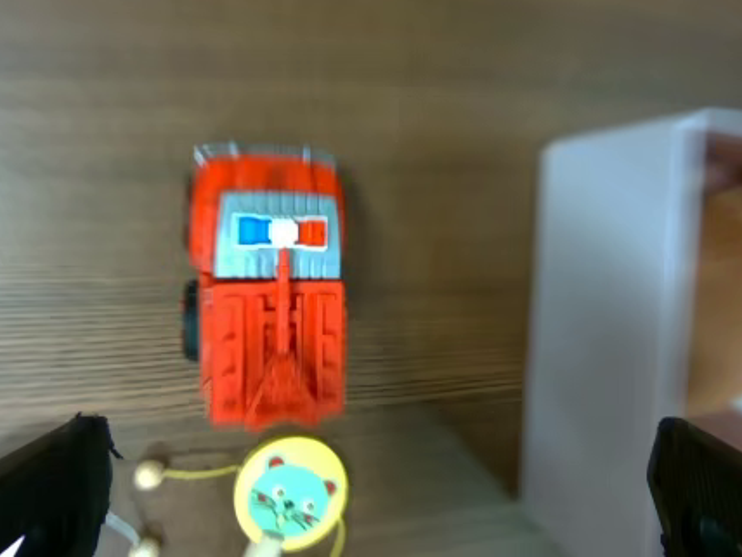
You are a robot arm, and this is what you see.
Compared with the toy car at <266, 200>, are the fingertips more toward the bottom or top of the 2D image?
Bottom
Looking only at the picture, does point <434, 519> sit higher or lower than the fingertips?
Lower
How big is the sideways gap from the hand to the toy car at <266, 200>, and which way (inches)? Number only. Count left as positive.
1.5
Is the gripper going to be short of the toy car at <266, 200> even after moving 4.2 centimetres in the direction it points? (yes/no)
Yes
